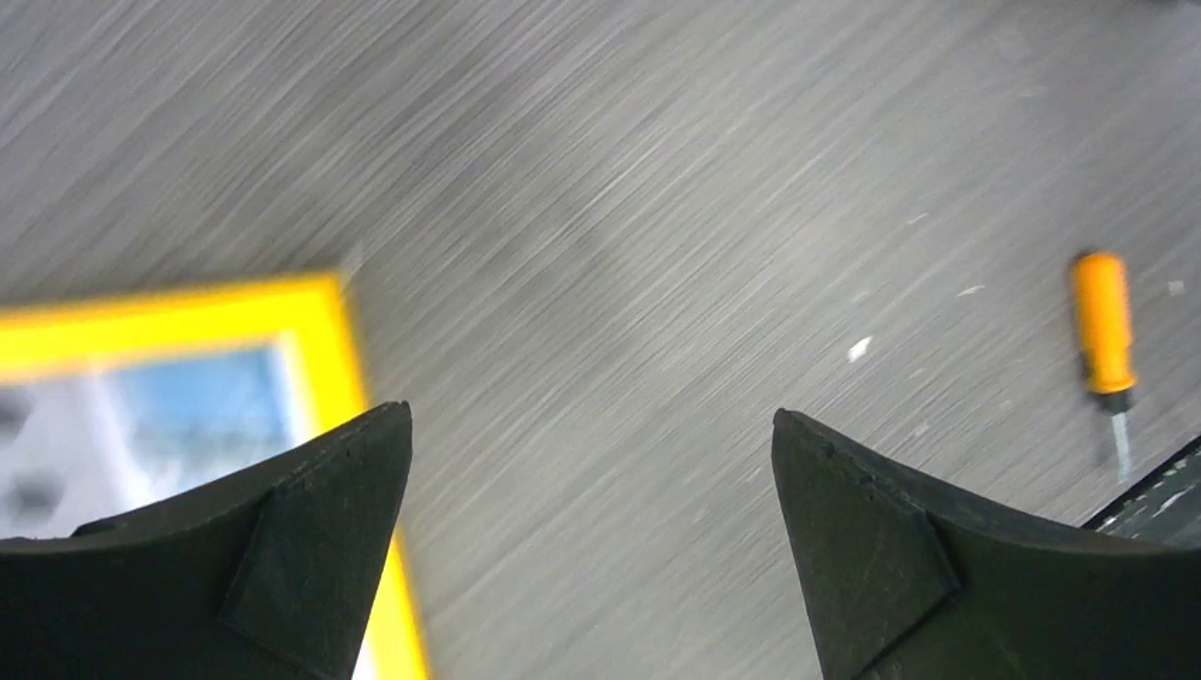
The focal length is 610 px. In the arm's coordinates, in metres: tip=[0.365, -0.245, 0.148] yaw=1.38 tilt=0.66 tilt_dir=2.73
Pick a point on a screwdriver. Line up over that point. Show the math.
Screwdriver: at (1098, 272)
Where the gripper would land: (546, 320)
Offset right in the image ≈ 0.273 m
Offset up in the image ≈ 0.018 m
Image right, in the arm's axes = (cos(yaw), sin(yaw)) = (cos(1.38), sin(1.38)) = (0.190, 0.982)
Image up, in the arm's axes = (-sin(yaw), cos(yaw)) = (-0.982, 0.190)
Move = offset right · image right + offset up · image up = 0.273 · (0.190, 0.982) + 0.018 · (-0.982, 0.190) = (0.034, 0.272) m
Goal = tip + move = (0.365, -0.245) + (0.034, 0.272) = (0.399, 0.027) m
Length of the move = √(0.034² + 0.272²) = 0.274 m
Lined up to begin with (within 0.02 m)? 0.274 ≥ 0.02, so no
